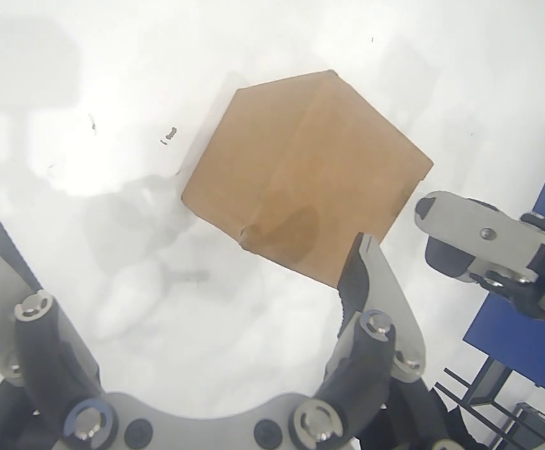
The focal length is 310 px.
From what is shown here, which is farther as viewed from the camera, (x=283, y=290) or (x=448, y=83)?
(x=448, y=83)

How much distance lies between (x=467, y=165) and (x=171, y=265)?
32.7cm

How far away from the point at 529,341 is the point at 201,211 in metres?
0.590

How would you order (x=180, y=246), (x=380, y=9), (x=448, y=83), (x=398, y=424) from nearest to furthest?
(x=398, y=424) → (x=180, y=246) → (x=380, y=9) → (x=448, y=83)

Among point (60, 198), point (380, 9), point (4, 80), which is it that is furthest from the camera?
point (380, 9)

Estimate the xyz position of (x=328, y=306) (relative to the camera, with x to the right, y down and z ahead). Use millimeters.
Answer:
(52, 78, 307)

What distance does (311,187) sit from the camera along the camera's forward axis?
0.144m

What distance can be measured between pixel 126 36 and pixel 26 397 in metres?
0.167

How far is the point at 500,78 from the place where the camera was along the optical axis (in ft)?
1.139

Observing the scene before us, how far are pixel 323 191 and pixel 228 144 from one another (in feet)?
0.196

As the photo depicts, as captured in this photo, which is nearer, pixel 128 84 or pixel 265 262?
pixel 128 84

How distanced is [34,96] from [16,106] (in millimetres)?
10

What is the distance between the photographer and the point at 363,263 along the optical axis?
11.6 centimetres

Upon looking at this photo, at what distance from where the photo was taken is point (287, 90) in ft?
0.489

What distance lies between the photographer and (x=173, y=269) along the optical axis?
0.669 ft

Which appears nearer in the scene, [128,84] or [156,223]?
[128,84]

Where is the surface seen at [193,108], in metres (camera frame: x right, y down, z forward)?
(-0.047, -0.070, 0.179)

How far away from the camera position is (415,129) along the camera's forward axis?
0.296 metres

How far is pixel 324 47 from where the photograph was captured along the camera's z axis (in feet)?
0.715

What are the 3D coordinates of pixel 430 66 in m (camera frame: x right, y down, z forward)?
(0.133, -0.135, 0.283)

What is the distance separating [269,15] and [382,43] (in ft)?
0.333

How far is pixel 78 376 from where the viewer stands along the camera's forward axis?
0.063 m

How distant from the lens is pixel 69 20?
130 mm
